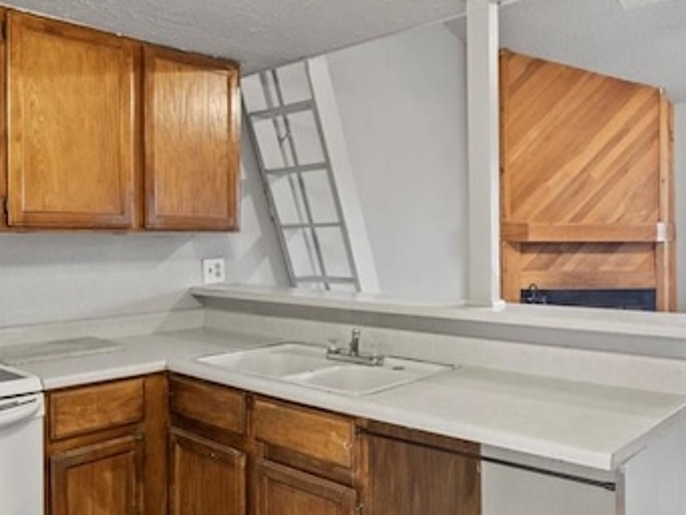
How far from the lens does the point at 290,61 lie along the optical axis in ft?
10.5

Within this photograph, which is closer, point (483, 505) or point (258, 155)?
point (483, 505)

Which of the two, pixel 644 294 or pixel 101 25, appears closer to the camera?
pixel 101 25

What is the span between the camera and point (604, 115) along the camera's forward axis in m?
5.81

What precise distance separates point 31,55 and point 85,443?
1403 mm

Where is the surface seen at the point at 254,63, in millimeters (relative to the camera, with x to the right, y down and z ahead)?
(-425, -925, 3202)

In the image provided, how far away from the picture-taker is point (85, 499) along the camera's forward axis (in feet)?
7.22

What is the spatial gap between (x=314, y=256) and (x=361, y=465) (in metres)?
2.20

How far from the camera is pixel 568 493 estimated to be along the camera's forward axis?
2033mm

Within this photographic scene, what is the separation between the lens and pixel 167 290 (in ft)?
10.6

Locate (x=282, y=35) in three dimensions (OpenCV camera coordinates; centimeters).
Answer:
(-25, -92, 280)

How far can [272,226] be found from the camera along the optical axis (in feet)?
12.5

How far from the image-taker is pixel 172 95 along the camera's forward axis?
2.88 meters

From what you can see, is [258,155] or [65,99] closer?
[65,99]

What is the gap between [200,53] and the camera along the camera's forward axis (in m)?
3.00

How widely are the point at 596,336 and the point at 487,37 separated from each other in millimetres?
1090

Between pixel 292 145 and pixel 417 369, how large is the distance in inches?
73.1

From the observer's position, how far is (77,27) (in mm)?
2556

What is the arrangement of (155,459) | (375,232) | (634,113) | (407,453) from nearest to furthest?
(407,453), (155,459), (375,232), (634,113)

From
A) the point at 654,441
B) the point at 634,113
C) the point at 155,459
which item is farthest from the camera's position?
the point at 634,113

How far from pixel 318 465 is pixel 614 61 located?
4066mm

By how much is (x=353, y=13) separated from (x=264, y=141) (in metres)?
1.31

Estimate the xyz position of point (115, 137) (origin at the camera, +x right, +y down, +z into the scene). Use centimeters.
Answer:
(-91, -48, 267)
